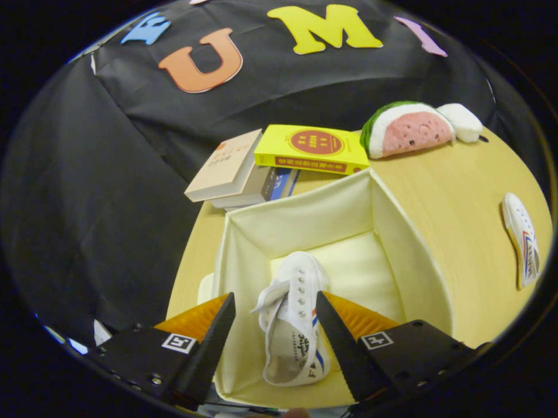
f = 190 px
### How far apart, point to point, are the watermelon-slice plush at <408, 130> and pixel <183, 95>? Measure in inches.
30.8 inches

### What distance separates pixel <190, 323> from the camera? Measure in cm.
8.2 centimetres

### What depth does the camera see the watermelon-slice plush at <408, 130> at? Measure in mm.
334 millimetres

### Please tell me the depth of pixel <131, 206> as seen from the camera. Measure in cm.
59.8 centimetres

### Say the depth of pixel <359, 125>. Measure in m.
0.625 metres

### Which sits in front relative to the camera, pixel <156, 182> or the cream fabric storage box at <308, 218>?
The cream fabric storage box at <308, 218>

